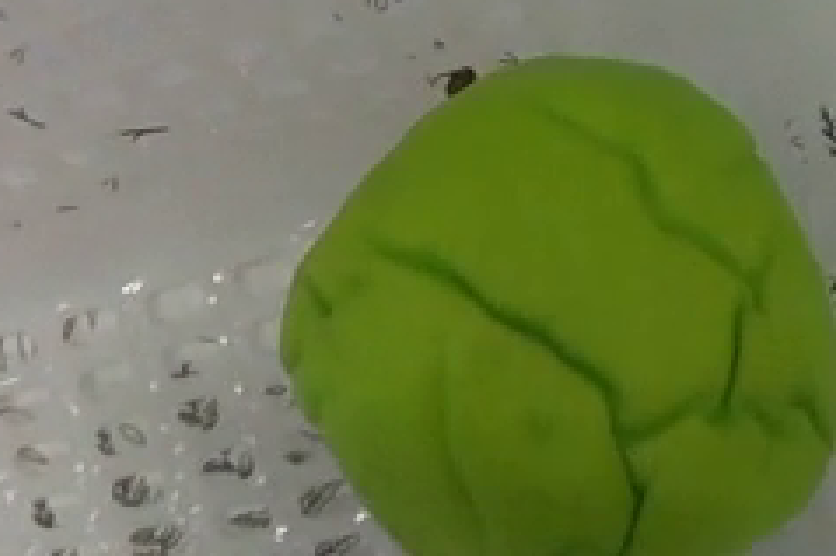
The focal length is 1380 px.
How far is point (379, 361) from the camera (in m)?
0.157
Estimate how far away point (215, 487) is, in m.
0.232
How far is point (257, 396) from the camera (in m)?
0.228
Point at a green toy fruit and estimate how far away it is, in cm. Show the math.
Pixel: (561, 333)
Edges: (354, 481), (786, 202)
Apparent span = √((786 - 354)² + (481 - 202)²) = 514 px
True span ≈ 5.9 cm
Distance from the camera = focal length × true span / apparent span = 1380 × 5.9 / 514 = 15.8 cm
